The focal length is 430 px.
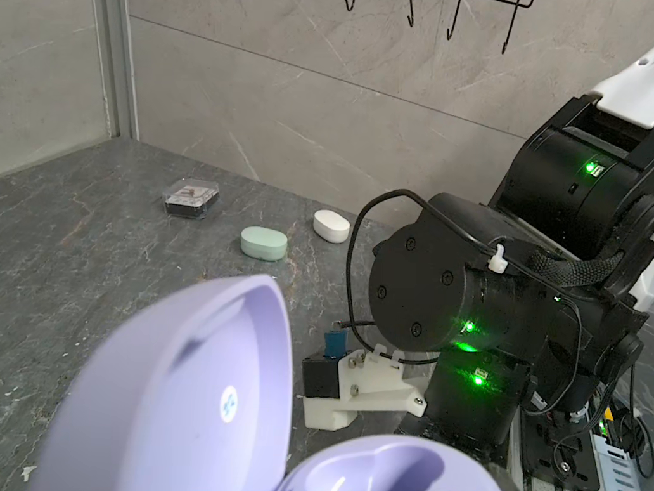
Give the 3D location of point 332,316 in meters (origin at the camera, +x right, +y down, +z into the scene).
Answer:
(0.010, 0.078, 0.509)

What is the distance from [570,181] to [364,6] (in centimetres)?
51.7

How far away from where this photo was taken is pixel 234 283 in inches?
3.27

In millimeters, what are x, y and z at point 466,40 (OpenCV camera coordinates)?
(204, -276, 597)

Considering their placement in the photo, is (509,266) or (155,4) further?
(155,4)

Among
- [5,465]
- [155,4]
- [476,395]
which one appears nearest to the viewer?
[476,395]

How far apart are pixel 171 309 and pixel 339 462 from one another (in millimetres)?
38

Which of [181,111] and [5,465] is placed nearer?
[5,465]

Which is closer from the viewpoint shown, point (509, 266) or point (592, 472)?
point (509, 266)

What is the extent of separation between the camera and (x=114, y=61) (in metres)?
0.803

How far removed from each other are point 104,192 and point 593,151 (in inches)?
24.96

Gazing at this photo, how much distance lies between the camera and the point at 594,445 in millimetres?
393

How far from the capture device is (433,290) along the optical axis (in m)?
0.188

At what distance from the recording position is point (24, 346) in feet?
1.393

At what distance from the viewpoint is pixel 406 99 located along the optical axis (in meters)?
0.667

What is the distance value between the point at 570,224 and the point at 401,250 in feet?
0.320

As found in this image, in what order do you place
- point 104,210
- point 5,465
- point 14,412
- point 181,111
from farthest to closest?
1. point 181,111
2. point 104,210
3. point 14,412
4. point 5,465

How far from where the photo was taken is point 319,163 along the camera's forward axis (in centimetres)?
77.3

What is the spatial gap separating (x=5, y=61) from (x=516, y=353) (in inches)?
29.26

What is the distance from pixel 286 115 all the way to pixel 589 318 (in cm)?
57.6

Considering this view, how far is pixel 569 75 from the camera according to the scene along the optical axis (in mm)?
564

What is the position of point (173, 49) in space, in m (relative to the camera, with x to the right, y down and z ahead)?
(-0.251, -0.309, 0.782)

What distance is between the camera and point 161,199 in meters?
0.670
